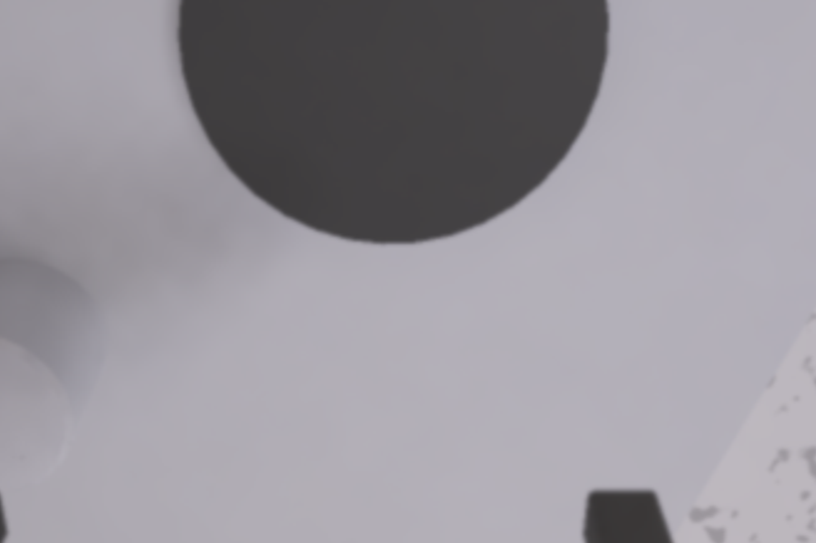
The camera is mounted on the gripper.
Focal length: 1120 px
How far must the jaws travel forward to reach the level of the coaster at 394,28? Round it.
13 cm in the pointing direction.
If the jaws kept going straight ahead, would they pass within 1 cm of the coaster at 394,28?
nope
